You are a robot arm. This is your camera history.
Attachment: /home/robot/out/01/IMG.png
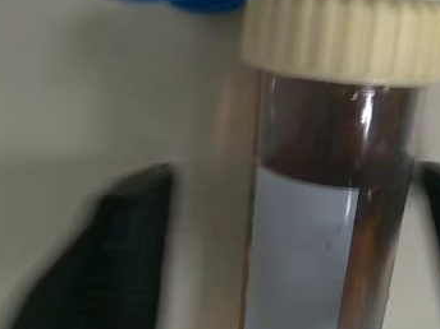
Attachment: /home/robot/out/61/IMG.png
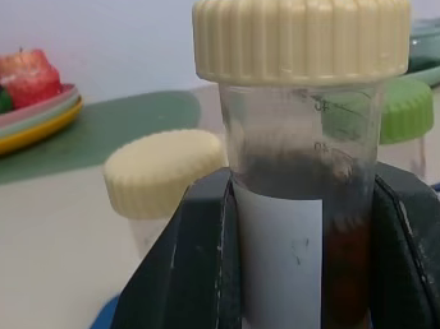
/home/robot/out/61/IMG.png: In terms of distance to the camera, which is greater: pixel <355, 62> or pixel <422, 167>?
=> Pixel <422, 167>.
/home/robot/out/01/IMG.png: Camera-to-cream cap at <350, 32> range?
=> 74 mm, roughly.
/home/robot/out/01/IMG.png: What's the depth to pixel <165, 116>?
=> It's roughly 107 mm from the lens.
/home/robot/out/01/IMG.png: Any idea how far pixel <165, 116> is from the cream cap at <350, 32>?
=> approx 46 mm
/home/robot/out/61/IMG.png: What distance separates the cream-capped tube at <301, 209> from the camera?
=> It's roughly 75 mm from the lens.
